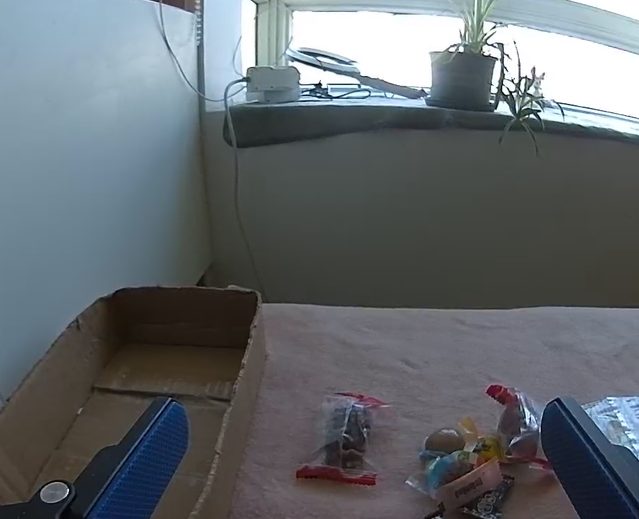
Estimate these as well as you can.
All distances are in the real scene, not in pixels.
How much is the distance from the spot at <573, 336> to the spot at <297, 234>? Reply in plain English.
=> Straight line: 0.563 m.
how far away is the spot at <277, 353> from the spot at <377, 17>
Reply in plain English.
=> The distance is about 1.323 m.
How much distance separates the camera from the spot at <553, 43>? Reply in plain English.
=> Approximately 1.295 m.
